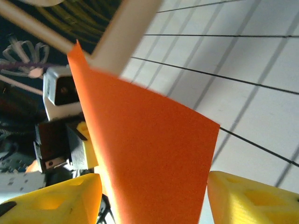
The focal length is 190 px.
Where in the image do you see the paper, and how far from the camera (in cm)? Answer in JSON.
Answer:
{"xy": [149, 154], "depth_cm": 9.3}

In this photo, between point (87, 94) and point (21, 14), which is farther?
point (21, 14)

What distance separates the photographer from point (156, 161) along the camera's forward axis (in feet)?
0.305

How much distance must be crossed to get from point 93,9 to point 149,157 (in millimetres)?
741

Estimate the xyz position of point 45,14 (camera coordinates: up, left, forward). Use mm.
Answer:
(333, 346, 609)

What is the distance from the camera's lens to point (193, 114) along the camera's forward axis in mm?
95

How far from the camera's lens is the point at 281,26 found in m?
0.341

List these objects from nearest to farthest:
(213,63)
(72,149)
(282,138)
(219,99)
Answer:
(72,149)
(282,138)
(219,99)
(213,63)

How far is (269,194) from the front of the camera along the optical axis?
0.221 feet

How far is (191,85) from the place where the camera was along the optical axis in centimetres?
44.6

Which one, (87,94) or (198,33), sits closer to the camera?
(87,94)

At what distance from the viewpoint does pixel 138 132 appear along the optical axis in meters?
0.092

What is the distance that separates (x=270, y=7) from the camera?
37.4 cm

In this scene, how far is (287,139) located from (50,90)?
0.332 meters

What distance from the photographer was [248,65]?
359 mm

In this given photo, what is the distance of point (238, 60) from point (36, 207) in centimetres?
41.2

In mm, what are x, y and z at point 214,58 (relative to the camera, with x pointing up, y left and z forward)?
(129, -151, 426)
